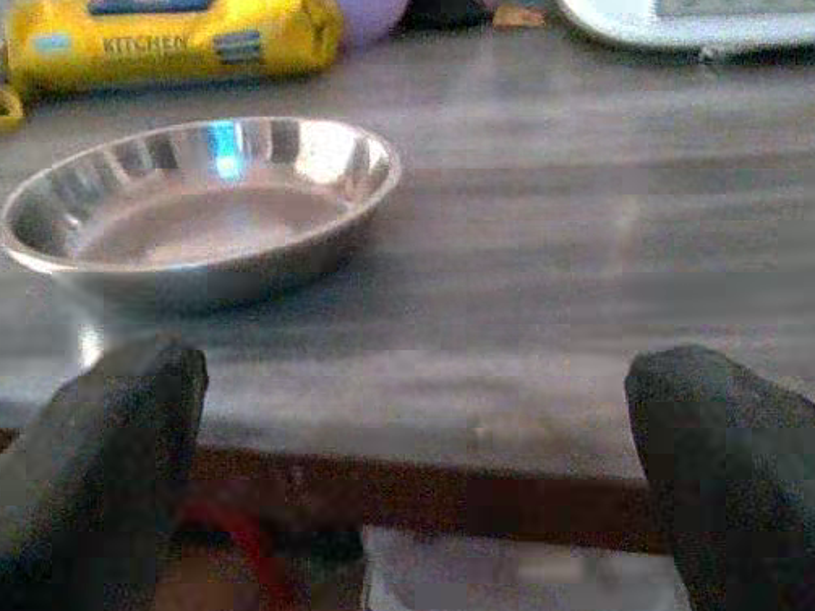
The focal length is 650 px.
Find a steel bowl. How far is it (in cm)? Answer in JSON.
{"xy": [203, 205], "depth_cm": 29.5}
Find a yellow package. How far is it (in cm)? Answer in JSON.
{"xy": [161, 34], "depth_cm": 47.2}
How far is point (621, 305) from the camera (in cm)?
20.5
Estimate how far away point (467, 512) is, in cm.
17.1
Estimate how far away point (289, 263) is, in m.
0.215
